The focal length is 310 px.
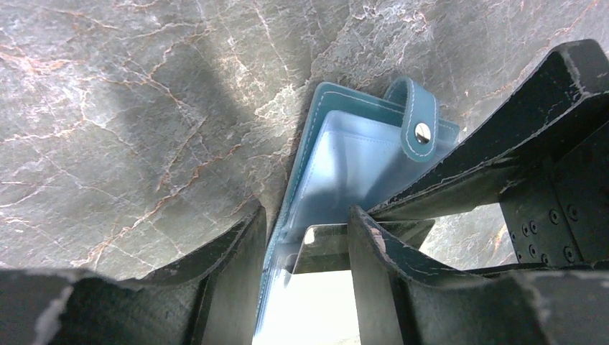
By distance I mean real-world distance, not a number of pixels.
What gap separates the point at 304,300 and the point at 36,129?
0.147 metres

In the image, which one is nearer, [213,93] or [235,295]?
[235,295]

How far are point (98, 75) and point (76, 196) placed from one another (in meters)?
0.045

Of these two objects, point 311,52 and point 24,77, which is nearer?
point 24,77

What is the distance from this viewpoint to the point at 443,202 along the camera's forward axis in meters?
0.145

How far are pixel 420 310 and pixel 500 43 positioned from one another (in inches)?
7.52

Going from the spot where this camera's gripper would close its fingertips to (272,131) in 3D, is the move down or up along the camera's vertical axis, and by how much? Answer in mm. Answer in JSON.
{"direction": "up", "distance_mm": 37}

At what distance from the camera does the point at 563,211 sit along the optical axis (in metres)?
0.119

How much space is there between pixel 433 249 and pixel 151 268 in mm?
193

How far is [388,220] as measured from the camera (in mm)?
164

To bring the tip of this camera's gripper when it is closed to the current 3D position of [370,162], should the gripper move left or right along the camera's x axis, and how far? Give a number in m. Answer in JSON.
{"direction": "right", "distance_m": 0.033}

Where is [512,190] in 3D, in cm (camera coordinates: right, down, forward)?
(9.7, 0.8, 14.8)

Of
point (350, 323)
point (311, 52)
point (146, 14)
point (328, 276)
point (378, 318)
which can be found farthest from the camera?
point (350, 323)

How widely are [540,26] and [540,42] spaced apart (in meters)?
0.011

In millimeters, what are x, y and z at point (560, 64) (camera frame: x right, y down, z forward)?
(76, -33, 93)

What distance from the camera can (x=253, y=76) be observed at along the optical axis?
12.5 centimetres

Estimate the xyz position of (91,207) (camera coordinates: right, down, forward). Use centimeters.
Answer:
(-8.2, 1.3, 11.6)

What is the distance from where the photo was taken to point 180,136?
0.122 m

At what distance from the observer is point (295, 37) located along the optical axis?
12.7 centimetres

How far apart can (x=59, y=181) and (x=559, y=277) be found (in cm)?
13.8

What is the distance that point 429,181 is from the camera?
5.40 inches

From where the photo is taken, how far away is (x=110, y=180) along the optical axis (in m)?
0.116

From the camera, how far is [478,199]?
0.493 feet

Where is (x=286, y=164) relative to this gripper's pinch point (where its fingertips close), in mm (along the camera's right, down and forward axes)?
(-9, -23, -1)

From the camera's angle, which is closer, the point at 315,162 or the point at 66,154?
the point at 66,154

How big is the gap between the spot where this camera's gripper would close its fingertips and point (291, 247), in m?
0.025

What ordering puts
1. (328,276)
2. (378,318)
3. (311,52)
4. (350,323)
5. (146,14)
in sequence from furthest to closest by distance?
(350,323), (328,276), (311,52), (146,14), (378,318)
